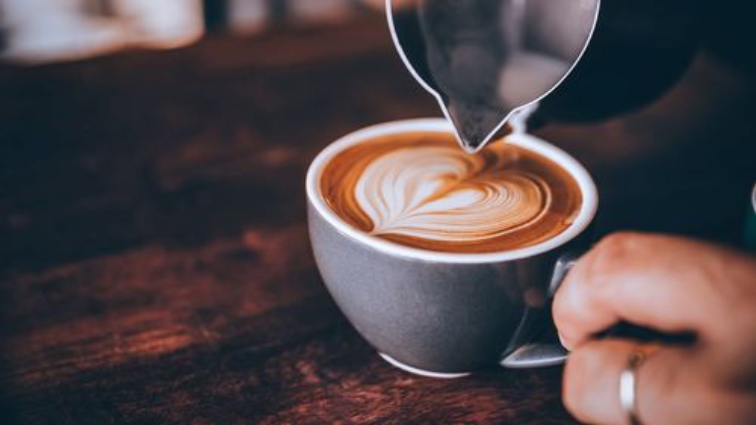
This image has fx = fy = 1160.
Prompt: How far into the scene is the gray ceramic cup at (445, 283), counting from the camera (millimetres)?
Response: 353 mm

